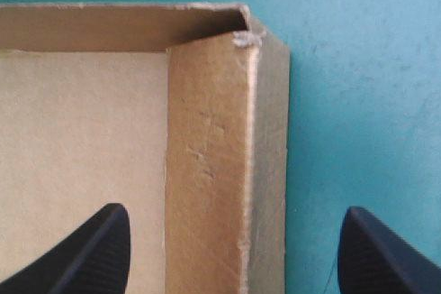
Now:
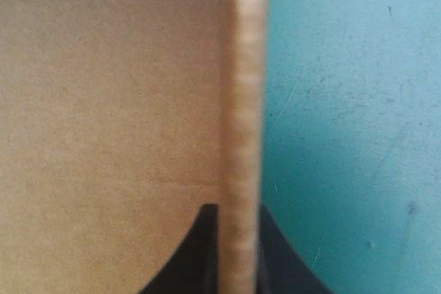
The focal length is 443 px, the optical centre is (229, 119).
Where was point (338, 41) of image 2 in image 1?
out of view
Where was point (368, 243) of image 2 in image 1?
hidden
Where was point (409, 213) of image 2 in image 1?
out of view
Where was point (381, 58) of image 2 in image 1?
[387, 12]
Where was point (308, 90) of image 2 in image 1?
[296, 66]
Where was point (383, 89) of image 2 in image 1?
[395, 54]
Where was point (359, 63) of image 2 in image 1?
[359, 22]
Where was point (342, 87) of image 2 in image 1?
[340, 58]
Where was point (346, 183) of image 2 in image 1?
[360, 180]
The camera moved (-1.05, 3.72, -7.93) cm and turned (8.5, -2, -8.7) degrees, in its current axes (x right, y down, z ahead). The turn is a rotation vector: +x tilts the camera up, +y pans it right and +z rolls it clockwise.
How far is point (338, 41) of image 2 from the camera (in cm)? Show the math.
In image 1: out of view, so can't triangulate
Depth by eye ≈ 34.1 cm
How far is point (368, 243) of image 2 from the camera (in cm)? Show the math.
In image 1: hidden, so can't triangulate
Depth by eye ≈ 31.3 cm
